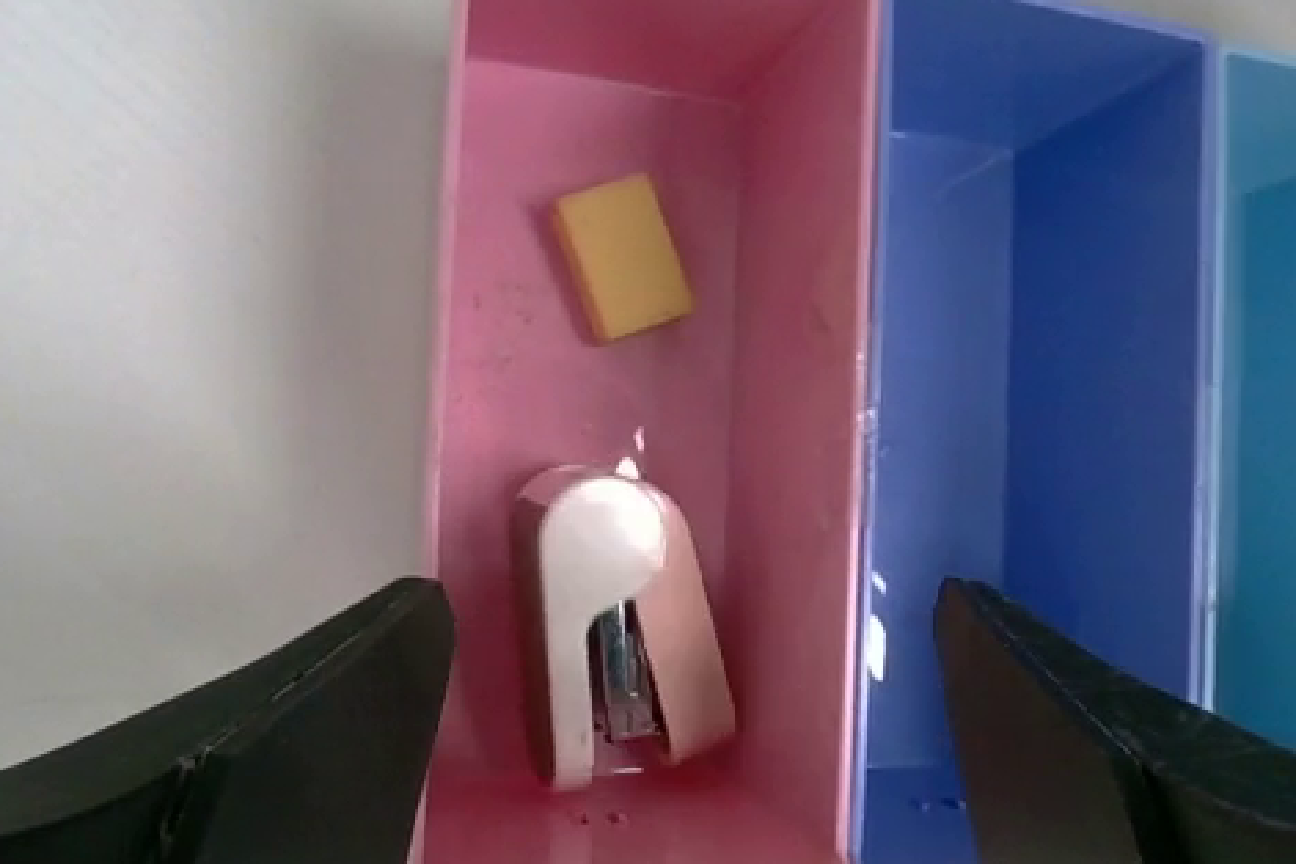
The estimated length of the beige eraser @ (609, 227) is 32 mm.
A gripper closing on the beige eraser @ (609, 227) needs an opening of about 22 mm.
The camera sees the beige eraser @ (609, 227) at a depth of 232 mm.
